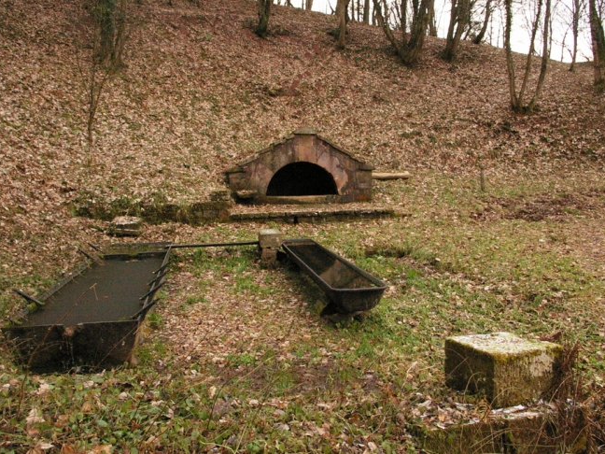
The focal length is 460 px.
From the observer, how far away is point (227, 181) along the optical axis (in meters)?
12.7

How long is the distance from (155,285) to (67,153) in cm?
703

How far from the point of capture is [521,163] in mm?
16094

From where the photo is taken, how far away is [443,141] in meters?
16.9

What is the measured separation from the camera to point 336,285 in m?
7.04

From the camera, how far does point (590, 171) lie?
15552mm

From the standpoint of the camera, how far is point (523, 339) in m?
4.23

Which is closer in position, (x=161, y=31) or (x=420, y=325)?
(x=420, y=325)

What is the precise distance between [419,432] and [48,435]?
8.52ft

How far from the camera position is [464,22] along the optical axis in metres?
21.9

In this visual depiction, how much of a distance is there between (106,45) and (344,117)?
898 cm

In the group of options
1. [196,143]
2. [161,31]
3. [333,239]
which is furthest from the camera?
[161,31]

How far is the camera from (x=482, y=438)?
3421 millimetres

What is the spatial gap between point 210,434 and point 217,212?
8.48 metres

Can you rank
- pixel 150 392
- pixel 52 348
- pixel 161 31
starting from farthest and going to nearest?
1. pixel 161 31
2. pixel 52 348
3. pixel 150 392

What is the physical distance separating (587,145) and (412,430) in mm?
17046

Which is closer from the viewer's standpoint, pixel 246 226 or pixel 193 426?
pixel 193 426

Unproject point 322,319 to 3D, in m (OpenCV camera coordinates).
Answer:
(0.29, 1.32, 6.55)

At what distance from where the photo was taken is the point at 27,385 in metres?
3.53

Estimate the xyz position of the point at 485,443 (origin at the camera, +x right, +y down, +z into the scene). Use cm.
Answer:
(136, 161, 338)

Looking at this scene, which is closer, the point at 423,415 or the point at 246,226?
the point at 423,415

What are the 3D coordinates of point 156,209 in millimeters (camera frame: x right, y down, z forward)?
(-3470, -410, 10911)

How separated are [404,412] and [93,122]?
12926 mm
